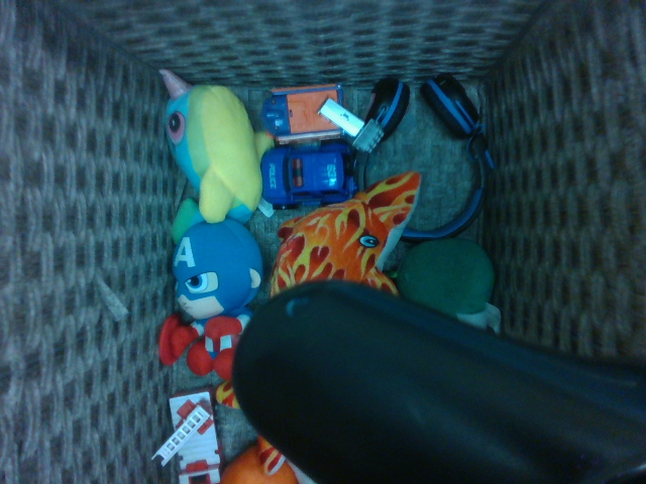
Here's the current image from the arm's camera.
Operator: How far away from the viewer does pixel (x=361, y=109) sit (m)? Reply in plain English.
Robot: From the viewpoint of this photo, pixel (x=361, y=109) is 0.491 m away.
